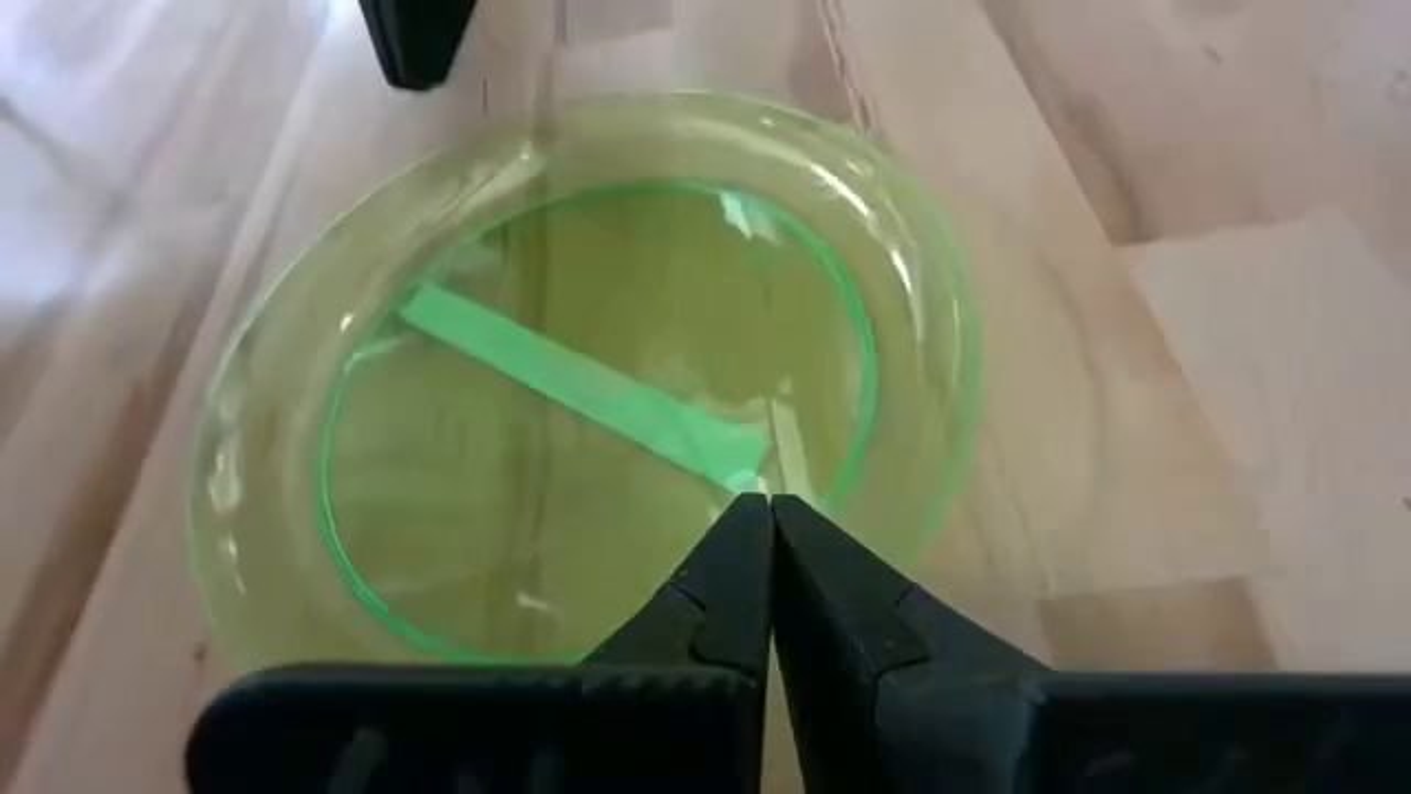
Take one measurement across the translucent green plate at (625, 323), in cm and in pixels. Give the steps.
Actual size: about 18.7 cm
Opposite edges: (189, 491), (961, 271)
Apparent size = sqrt((961 - 189)^2 + (491 - 271)^2) = 803 px
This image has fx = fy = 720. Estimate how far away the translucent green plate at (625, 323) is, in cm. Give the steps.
Depth = focal length * actual size / apparent size = 720 * 18.7 / 803 = 16.8 cm
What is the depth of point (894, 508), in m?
0.137
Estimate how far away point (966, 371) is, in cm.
15.1
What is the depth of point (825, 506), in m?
0.139
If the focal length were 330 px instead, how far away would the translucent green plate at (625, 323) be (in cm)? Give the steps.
Depth = focal length * actual size / apparent size = 330 * 18.7 / 803 = 7.7 cm
